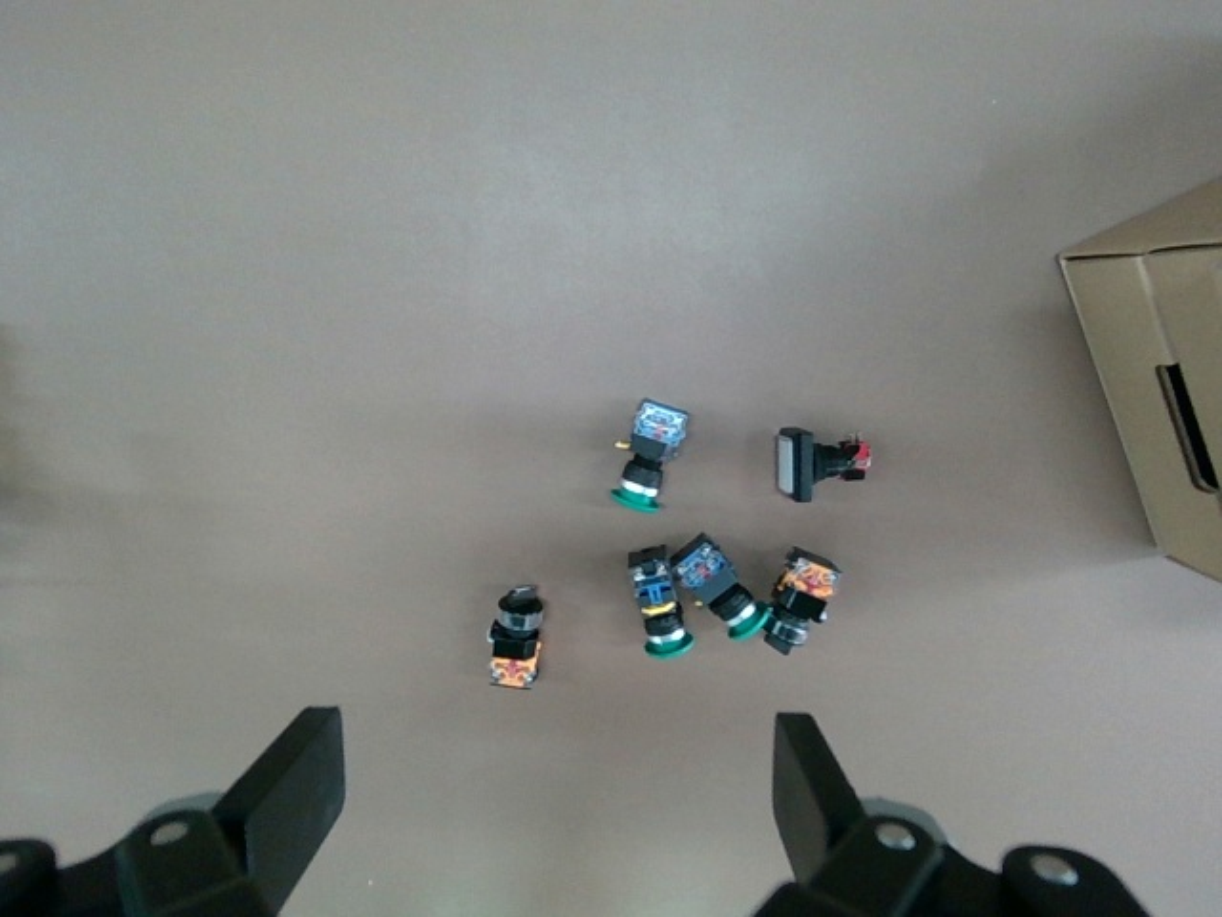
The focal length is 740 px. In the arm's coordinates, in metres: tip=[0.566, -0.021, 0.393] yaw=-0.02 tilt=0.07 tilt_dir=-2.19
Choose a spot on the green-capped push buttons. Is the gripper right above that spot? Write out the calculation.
Green-capped push buttons: pixel (661, 575)
Where the gripper would land: (617, 449)
Offset right in the picture ≈ 0.033 m
Offset up in the picture ≈ -0.087 m
Picture right, in the arm's axes = (cos(yaw), sin(yaw)) = (cos(-0.02), sin(-0.02)) = (1.000, -0.020)
Picture up, in the arm's axes = (-sin(yaw), cos(yaw)) = (0.020, 1.000)
Move = offset right × picture right + offset up × picture up = 0.033 × (1.000, -0.020) + (-0.087) × (0.020, 1.000) = (0.031, -0.088) m
New position = tip + move = (0.566, -0.021) + (0.031, -0.088) = (0.597, -0.109) m
Distance to move = √(0.031² + (-0.088)²) = 0.093 m
Lined up (within 0.02 m)? 0.093 ≥ 0.02, so no
